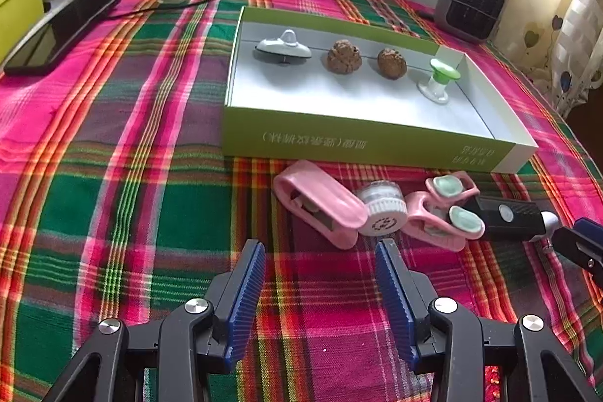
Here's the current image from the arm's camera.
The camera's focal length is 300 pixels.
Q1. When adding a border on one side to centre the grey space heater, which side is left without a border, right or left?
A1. Left

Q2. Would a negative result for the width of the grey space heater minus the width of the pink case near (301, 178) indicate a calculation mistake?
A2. Yes

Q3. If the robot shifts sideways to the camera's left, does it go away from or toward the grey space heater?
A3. Away from

